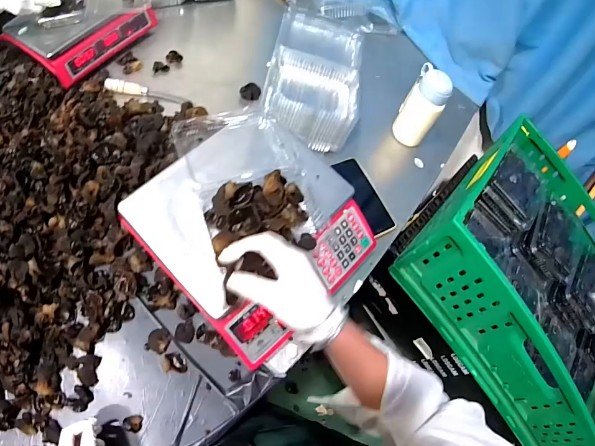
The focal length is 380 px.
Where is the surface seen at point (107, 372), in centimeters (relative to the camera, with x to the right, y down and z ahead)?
(-27.8, 23.3, 49.9)

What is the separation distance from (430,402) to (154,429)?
1.264 ft

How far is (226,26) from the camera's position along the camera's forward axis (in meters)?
0.947

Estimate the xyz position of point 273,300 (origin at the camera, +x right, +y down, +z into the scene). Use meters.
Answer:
(-0.023, 0.076, 0.375)

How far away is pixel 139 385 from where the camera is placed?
501 millimetres

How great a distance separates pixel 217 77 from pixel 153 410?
0.695 m

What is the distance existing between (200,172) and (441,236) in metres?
0.373

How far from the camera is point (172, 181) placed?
53.9 cm

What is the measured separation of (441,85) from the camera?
2.300 ft

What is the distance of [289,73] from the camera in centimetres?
70.5

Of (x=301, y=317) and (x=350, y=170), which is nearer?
(x=301, y=317)

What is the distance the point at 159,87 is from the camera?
0.744 m

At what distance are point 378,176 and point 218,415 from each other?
546mm

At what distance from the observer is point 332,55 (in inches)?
29.98

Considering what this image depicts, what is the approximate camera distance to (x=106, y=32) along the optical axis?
27.57 inches

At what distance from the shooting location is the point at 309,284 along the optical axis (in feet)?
1.246

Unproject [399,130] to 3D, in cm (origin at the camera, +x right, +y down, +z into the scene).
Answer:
(23.3, -20.0, 81.6)

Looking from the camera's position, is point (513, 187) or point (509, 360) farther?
point (513, 187)

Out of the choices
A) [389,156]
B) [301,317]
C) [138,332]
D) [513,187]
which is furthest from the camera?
[389,156]

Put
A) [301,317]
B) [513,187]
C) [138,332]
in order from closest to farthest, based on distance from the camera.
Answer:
[301,317]
[138,332]
[513,187]

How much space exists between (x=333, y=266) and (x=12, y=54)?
892 millimetres

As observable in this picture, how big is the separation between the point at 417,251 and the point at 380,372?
26.9 cm

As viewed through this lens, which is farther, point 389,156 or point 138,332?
point 389,156
